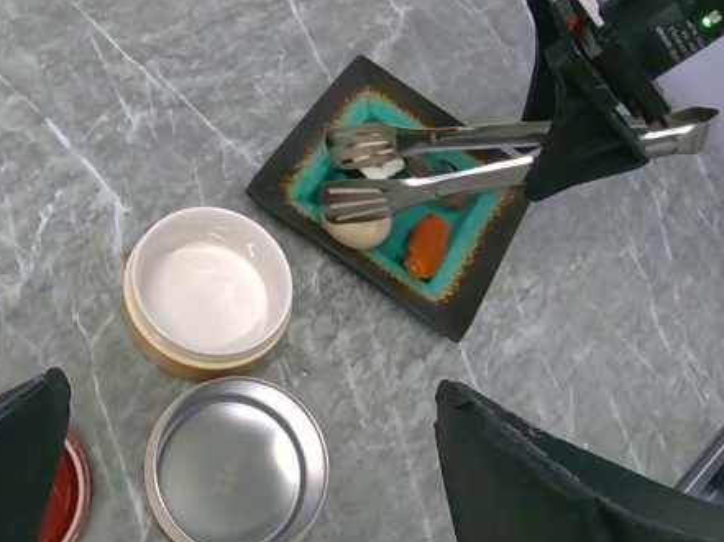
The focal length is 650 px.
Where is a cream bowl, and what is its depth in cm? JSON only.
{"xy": [209, 271], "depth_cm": 47.5}
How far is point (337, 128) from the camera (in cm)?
54.5
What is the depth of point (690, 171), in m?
0.695
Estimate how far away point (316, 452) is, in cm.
41.7
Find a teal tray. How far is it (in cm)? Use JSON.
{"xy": [363, 94], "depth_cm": 58.2}
